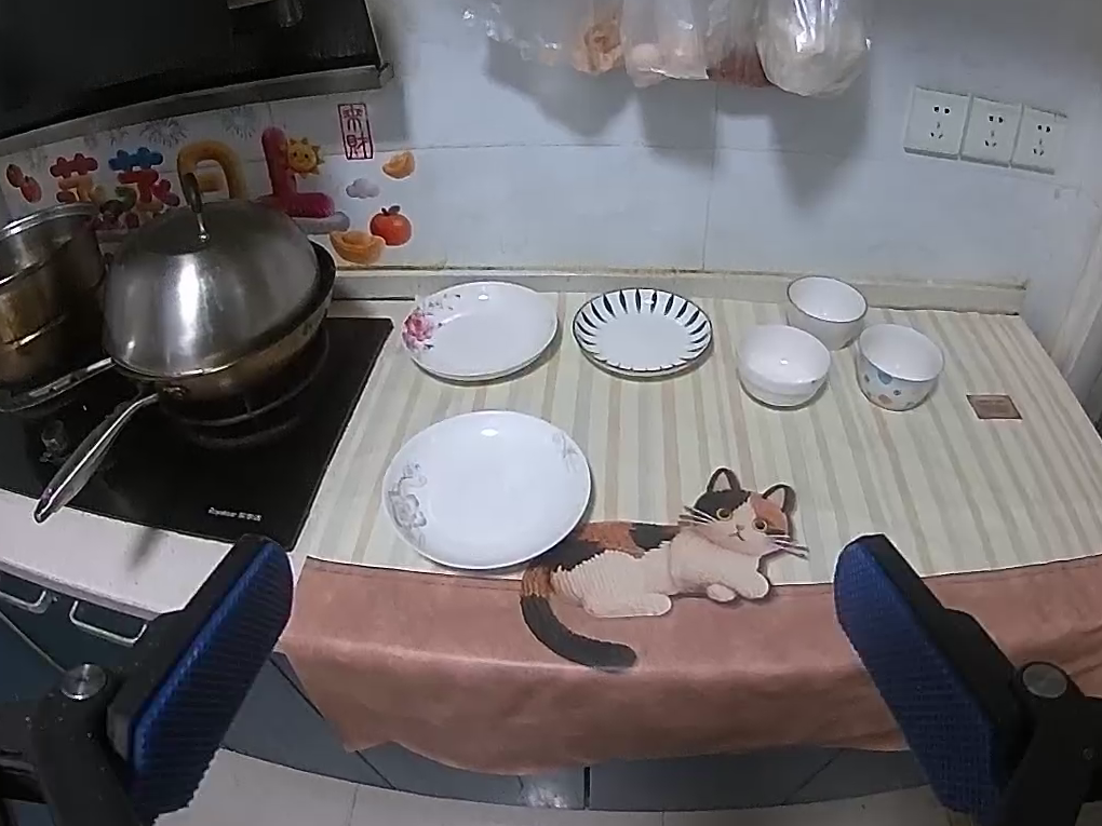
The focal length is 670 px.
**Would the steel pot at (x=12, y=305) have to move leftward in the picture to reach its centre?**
No

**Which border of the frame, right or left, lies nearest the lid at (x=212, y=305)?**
Left

